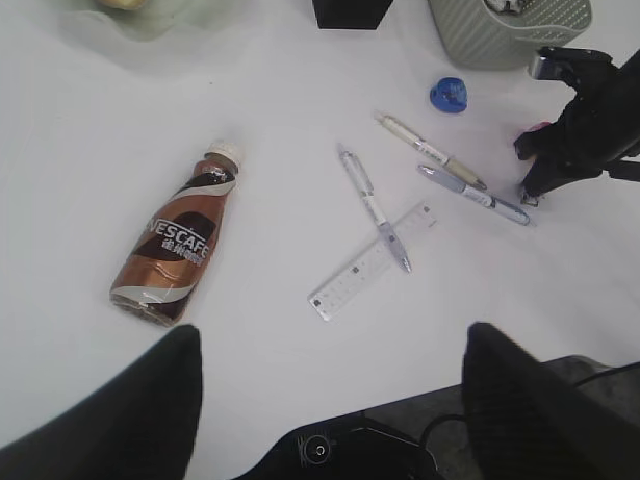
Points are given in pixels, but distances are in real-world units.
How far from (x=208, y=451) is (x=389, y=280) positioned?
0.221 metres

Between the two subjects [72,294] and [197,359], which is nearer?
[197,359]

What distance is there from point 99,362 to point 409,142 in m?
0.366

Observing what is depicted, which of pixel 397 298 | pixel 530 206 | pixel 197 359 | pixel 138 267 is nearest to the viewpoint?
pixel 197 359

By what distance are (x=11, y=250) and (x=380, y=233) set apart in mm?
322

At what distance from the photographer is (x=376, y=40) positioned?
0.578 m

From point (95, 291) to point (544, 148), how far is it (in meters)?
0.419

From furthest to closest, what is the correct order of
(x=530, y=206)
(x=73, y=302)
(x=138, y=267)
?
1. (x=530, y=206)
2. (x=73, y=302)
3. (x=138, y=267)

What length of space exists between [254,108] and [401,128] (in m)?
0.158

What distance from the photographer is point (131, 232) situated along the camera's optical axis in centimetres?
44.6

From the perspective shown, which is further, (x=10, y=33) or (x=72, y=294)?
(x=10, y=33)

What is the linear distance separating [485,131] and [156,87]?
362 millimetres

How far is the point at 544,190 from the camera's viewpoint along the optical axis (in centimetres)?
51.8

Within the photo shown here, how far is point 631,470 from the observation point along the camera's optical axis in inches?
2.55

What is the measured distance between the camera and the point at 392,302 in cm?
49.9

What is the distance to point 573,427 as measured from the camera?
77mm

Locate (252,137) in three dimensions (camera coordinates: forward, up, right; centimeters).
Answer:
(50.2, 10.1, -6.7)

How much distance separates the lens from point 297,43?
1.792 feet

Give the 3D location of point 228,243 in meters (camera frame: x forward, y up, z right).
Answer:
(0.468, -0.003, -0.084)

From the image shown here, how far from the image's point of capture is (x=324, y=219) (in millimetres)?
502

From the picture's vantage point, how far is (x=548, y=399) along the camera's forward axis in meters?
0.085

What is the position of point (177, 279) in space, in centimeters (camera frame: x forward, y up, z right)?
(39.3, -3.0, -10.9)

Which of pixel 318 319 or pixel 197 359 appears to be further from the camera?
pixel 318 319
